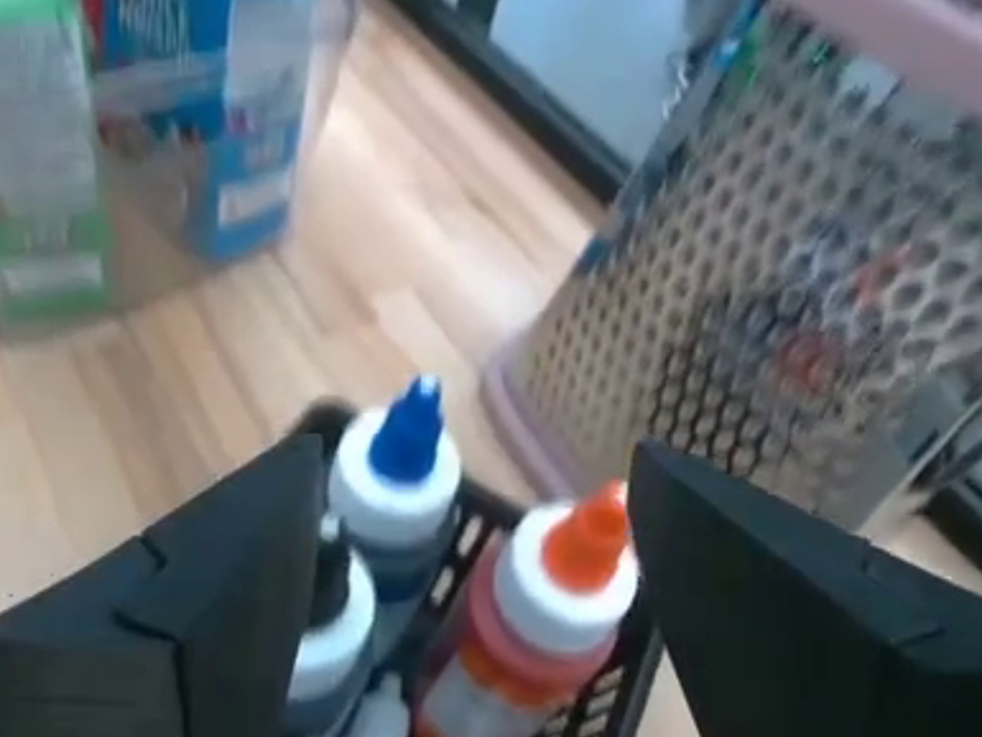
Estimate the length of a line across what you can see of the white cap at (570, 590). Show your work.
Actual size ≈ 2.6 cm
Edges: (510, 541), (615, 627)
Size in pixels = sqrt((615 - 510)^2 + (627 - 541)^2) = 136 px
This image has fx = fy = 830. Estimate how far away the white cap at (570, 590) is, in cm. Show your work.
Depth = focal length * actual size / size in pixels = 830 * 2.6 / 136 = 15.9 cm
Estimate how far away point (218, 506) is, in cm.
8.2
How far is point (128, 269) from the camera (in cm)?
30.6
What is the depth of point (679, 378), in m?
0.248
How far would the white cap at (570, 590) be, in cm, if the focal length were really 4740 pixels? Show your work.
Depth = focal length * actual size / size in pixels = 4740 * 2.6 / 136 = 90.6 cm
